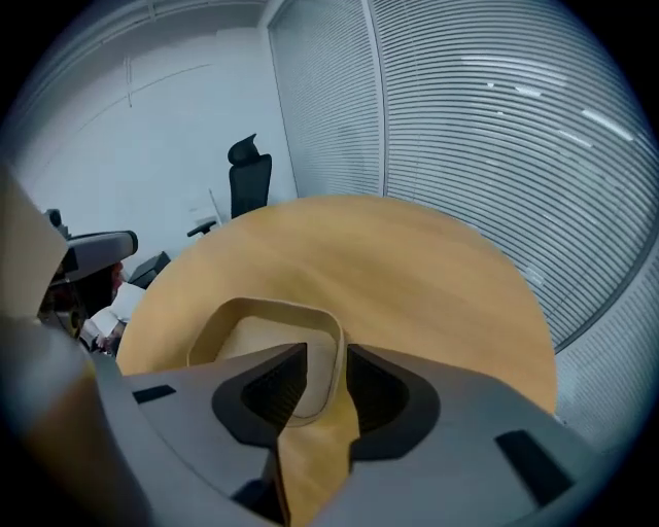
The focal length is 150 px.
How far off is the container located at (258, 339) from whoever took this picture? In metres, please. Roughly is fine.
Depth: 0.17 m.
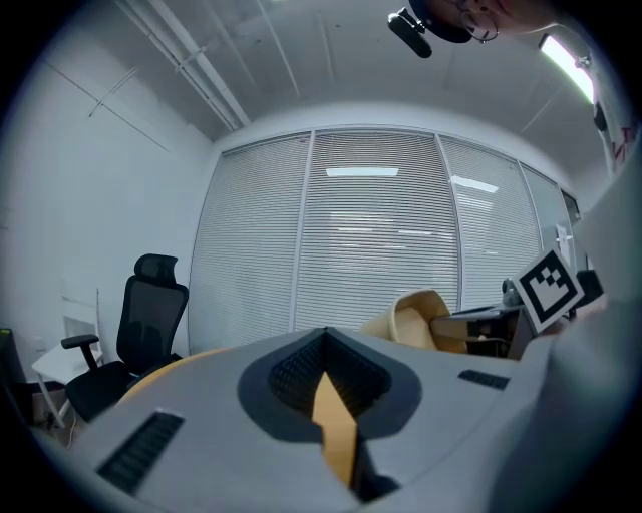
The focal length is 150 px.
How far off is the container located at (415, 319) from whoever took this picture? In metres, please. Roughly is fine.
Depth: 0.19 m.
